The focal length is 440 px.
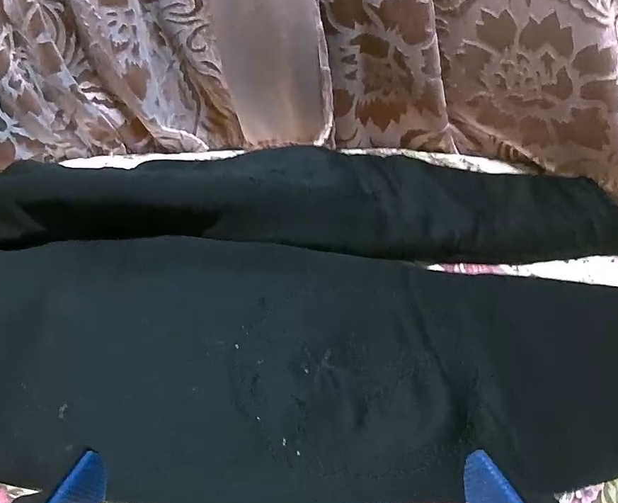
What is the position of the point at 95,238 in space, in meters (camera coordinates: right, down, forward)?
(-0.159, -0.015, 0.300)

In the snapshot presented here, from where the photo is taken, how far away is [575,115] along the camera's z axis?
1.373 ft

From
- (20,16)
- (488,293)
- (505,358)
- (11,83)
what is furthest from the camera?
(11,83)

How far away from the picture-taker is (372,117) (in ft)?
1.72

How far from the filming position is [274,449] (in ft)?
0.59

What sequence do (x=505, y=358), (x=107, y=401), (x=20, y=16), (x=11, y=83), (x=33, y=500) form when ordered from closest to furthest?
1. (x=33, y=500)
2. (x=107, y=401)
3. (x=505, y=358)
4. (x=20, y=16)
5. (x=11, y=83)

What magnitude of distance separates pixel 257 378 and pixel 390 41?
392 millimetres

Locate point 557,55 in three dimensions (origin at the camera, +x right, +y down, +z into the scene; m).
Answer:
(0.268, -0.226, 0.385)

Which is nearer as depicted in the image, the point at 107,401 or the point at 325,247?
the point at 107,401

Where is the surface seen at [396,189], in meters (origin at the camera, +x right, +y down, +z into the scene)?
(0.074, -0.054, 0.364)

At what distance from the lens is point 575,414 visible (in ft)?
0.67

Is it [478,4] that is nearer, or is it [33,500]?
[33,500]

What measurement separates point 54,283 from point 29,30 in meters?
0.33

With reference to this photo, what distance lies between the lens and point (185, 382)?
205mm

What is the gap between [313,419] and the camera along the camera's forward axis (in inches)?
7.66

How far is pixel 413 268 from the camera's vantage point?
29.8cm

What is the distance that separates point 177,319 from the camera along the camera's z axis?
9.41 inches

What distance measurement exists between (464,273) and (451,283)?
0.062 ft

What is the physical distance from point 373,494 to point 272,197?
8.30 inches

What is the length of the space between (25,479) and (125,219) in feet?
0.64

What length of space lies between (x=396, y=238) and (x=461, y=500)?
19.3 centimetres

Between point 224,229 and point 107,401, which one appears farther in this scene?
point 224,229

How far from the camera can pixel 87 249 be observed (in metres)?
0.29
